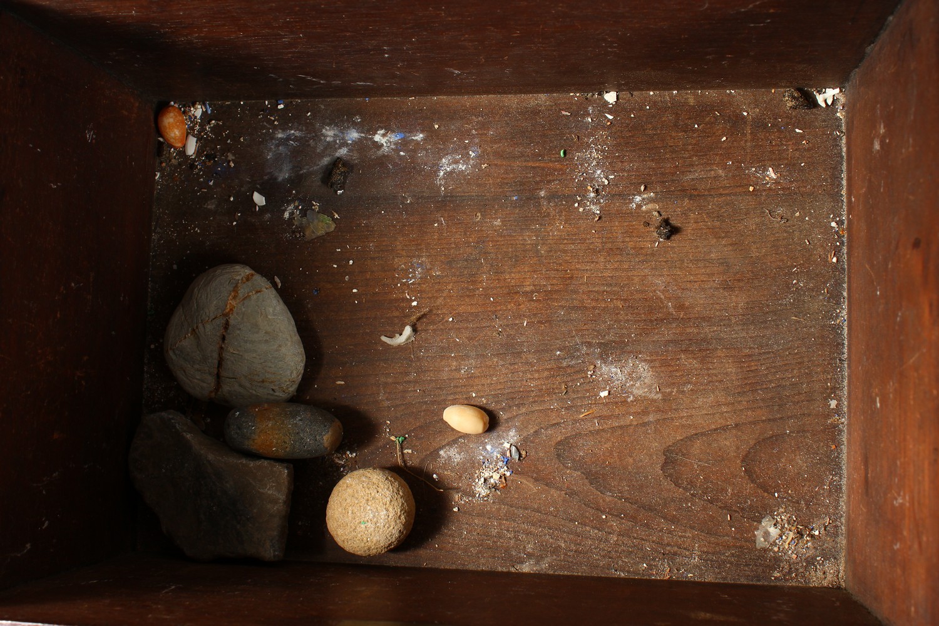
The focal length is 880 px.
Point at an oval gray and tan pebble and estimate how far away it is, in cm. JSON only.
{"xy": [235, 338], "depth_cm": 34.0}
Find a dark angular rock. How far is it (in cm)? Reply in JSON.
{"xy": [210, 490], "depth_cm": 33.5}
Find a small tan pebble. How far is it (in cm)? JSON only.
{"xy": [370, 511], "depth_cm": 32.6}
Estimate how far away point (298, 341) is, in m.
0.349
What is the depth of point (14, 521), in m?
0.301
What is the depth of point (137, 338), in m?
0.358
